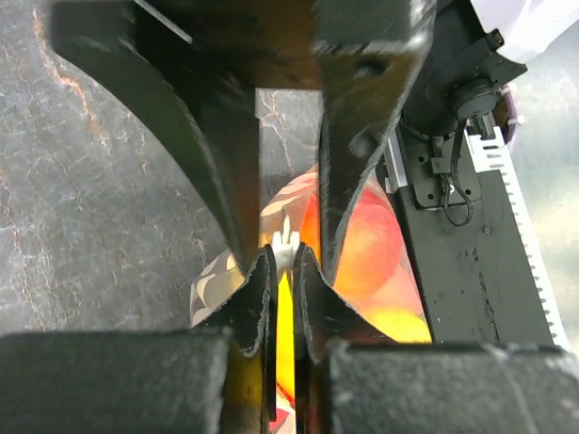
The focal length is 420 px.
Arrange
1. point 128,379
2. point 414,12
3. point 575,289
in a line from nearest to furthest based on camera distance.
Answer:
point 128,379
point 414,12
point 575,289

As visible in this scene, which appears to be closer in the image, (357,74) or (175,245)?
(357,74)

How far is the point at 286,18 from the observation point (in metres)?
0.096

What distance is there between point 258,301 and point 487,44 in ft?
0.924

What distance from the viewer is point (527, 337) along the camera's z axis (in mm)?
387

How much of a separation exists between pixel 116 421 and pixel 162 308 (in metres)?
0.360

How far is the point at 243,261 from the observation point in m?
0.165

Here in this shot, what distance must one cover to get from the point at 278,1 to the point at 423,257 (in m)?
0.352

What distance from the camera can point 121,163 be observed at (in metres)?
0.404

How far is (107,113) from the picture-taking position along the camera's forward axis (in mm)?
417

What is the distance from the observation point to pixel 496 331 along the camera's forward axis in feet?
1.270

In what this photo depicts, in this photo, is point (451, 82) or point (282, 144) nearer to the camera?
point (451, 82)

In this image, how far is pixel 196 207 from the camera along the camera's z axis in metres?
0.398

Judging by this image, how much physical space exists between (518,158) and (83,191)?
1.455 ft

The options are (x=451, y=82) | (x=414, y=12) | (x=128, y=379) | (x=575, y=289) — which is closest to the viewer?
(x=128, y=379)

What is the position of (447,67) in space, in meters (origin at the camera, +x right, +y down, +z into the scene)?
(0.121, -0.114, 0.314)

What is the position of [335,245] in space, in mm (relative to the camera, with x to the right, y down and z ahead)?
(17, 10, 152)

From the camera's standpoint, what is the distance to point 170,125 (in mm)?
119

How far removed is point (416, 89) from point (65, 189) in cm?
34.0

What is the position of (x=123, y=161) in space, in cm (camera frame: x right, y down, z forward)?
(-16.1, -5.4, 40.4)

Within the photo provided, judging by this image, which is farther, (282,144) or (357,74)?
(282,144)

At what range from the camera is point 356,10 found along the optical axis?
7.6 centimetres

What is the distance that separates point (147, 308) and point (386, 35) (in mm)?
346
